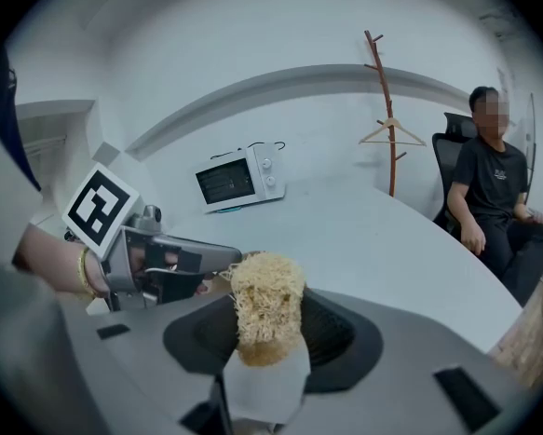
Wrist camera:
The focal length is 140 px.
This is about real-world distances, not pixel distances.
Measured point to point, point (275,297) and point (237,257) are 95 millimetres apart.
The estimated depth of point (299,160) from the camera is 1018 millimetres.
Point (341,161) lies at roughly 995 millimetres from the camera.
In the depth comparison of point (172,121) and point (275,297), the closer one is point (275,297).
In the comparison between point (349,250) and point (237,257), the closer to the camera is point (237,257).
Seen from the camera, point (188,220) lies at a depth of 727 millimetres.
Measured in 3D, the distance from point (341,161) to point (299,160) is 332 millimetres.
